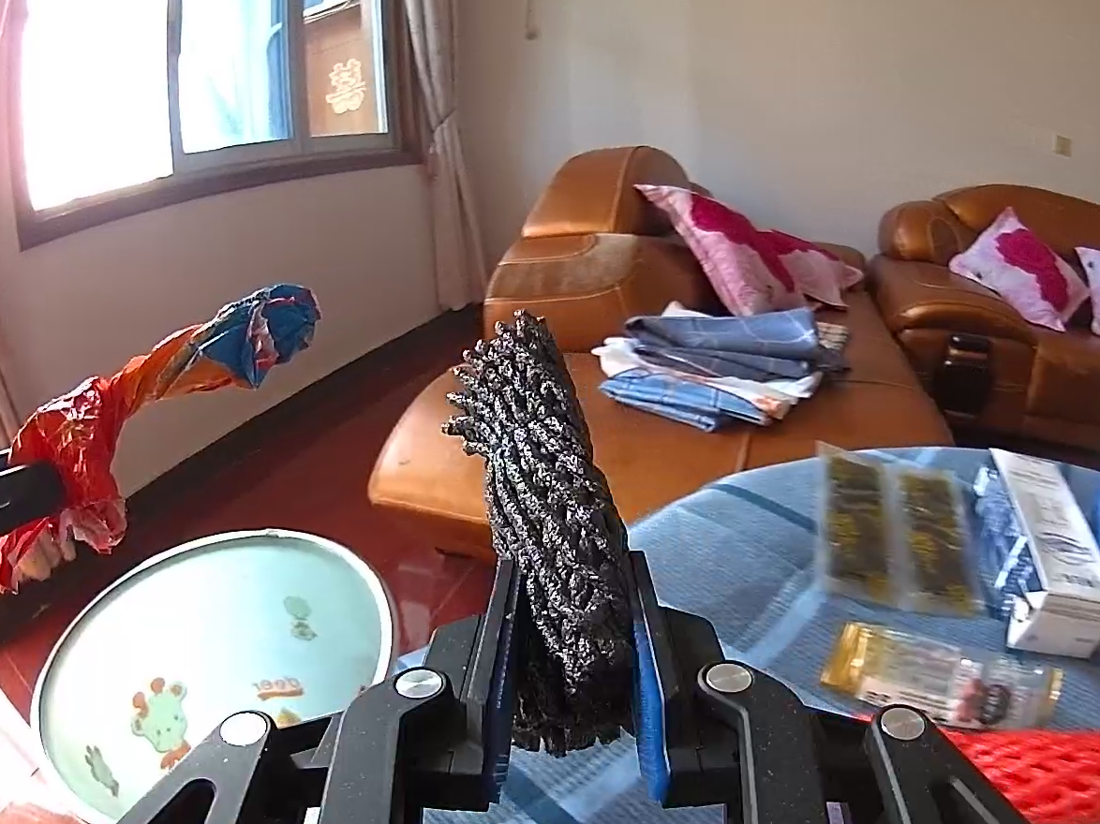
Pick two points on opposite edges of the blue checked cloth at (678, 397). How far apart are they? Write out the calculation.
True size ≈ 23.4 cm
Opposite edges: (614, 376), (744, 420)
Size in the image = sqrt((744 - 614)^2 + (420 - 376)^2) = 137 px
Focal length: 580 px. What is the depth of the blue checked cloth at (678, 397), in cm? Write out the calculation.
Depth = focal length * true size / size in the image = 580 * 23.4 / 137 = 99.1 cm
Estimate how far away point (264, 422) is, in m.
1.80
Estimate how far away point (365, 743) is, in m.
0.06
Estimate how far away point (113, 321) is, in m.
1.18
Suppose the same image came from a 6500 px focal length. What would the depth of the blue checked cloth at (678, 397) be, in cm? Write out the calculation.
Depth = focal length * true size / size in the image = 6500 * 23.4 / 137 = 1110.2 cm
